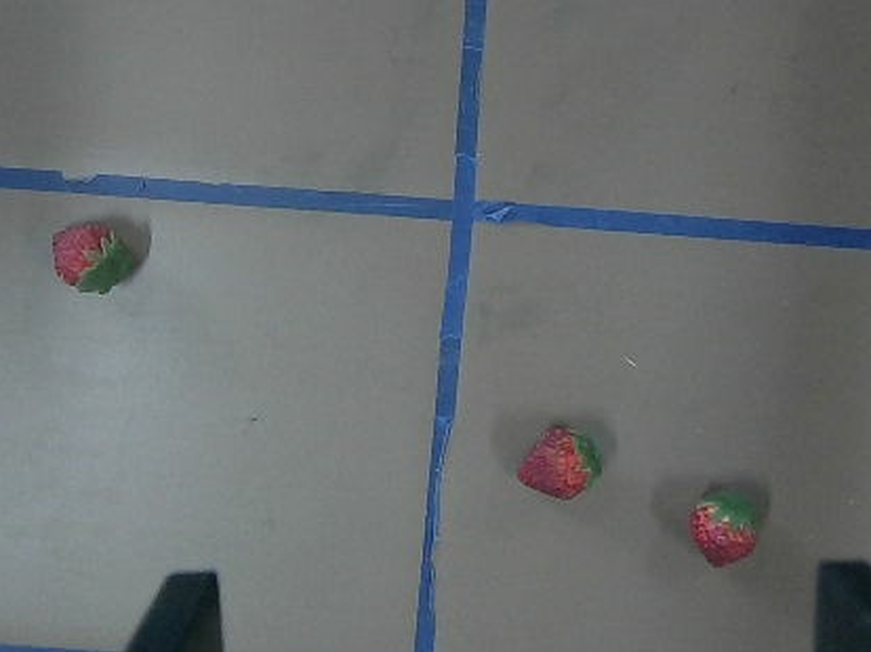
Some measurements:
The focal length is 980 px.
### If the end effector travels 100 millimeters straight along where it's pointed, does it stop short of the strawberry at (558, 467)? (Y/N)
Y

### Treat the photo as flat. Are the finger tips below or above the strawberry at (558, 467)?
below

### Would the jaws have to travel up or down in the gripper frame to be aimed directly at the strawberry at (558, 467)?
down

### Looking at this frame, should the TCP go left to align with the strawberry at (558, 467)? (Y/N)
N

